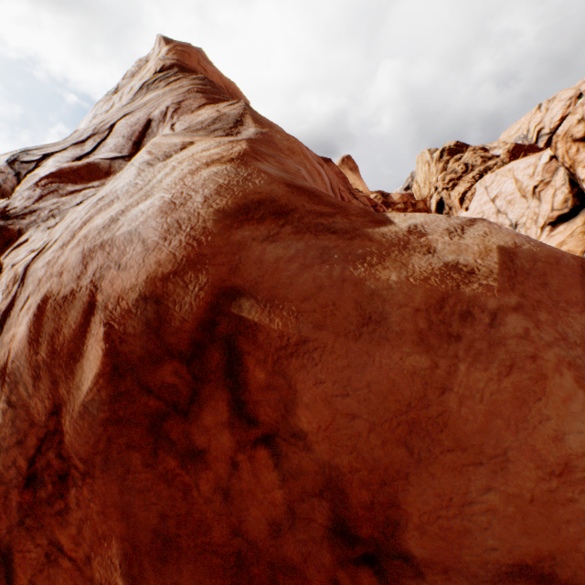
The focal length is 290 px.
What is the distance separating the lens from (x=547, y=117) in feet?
203

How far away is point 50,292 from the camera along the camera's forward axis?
15.1 ft

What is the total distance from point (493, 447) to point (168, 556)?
3.96 m

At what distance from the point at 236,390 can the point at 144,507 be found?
221 centimetres

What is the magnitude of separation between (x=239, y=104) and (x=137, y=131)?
4.18 m

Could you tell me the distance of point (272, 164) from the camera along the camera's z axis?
497cm

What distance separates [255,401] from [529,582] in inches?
112

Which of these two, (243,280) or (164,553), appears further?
(164,553)

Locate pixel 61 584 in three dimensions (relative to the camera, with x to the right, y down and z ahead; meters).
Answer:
(-3.25, 4.11, 4.12)

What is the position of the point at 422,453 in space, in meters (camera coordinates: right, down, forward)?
(1.21, 1.50, 2.72)

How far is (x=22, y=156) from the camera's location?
10523 millimetres

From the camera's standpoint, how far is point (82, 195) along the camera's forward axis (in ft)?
26.6

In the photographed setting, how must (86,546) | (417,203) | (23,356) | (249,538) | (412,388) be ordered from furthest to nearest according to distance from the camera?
(417,203) > (23,356) > (86,546) > (249,538) > (412,388)

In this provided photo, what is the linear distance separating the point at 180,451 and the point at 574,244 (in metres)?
27.0

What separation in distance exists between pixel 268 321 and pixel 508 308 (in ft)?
7.80

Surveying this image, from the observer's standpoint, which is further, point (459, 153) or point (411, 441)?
point (459, 153)

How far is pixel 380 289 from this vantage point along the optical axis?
3.02 m

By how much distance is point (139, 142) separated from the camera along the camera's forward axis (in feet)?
32.0

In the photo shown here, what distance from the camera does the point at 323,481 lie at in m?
2.96

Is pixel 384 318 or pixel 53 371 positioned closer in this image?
pixel 384 318

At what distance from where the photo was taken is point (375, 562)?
2875 millimetres

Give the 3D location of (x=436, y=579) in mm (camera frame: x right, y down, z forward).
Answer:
(1342, 2671, 2727)

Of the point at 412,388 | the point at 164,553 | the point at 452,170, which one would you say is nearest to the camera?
the point at 412,388
